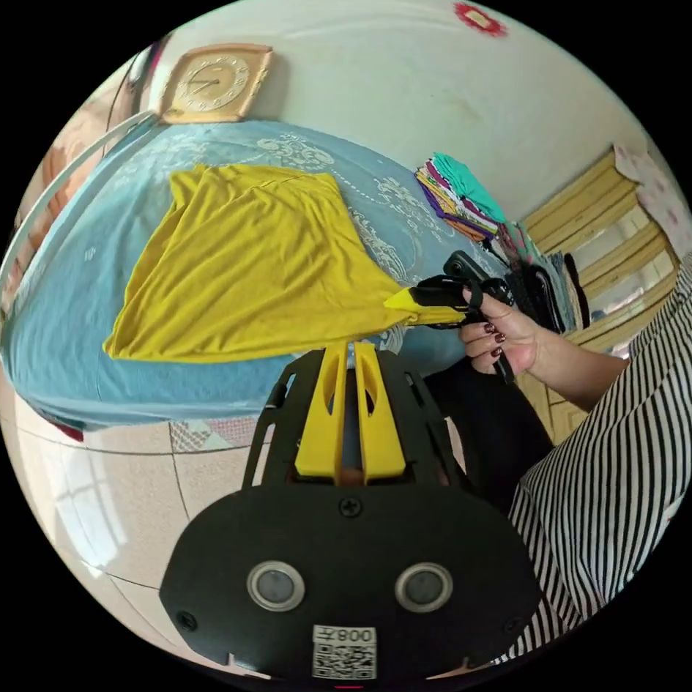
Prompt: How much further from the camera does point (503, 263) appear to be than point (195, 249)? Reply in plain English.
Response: The front-to-back separation from point (195, 249) back to point (503, 263) is 76.2 centimetres.

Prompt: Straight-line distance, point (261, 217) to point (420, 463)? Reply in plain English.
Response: The actual distance between point (261, 217) and point (420, 463) is close to 34.0 centimetres.

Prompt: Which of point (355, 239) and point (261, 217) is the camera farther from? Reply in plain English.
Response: For point (355, 239) versus point (261, 217), the deeper object is point (355, 239).

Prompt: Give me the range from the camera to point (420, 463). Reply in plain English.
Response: Point (420, 463) lies at roughly 6.1 centimetres from the camera.

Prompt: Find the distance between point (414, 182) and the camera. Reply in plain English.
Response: The estimated depth of point (414, 182) from the camera is 79.0 centimetres.

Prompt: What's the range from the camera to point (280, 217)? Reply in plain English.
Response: Point (280, 217) is at a depth of 27.4 centimetres.

